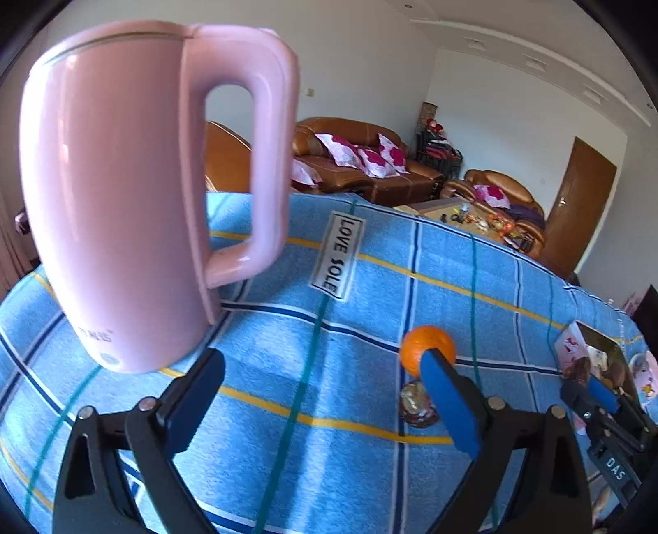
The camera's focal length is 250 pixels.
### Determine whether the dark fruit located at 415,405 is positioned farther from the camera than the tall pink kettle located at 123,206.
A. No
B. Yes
B. Yes

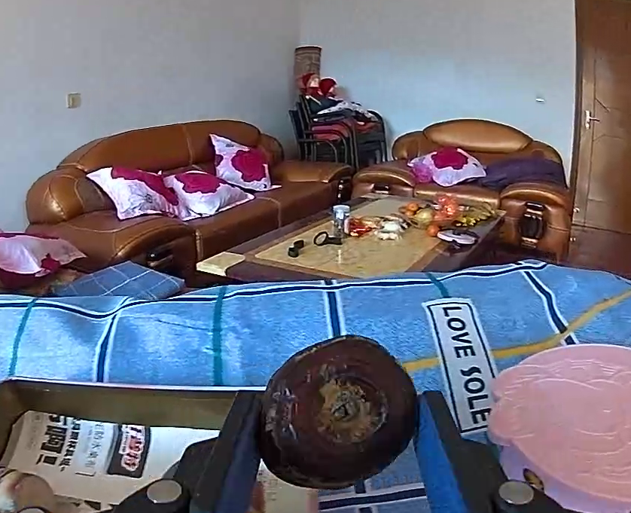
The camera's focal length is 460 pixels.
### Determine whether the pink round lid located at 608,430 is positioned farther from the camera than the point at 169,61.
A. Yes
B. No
B. No

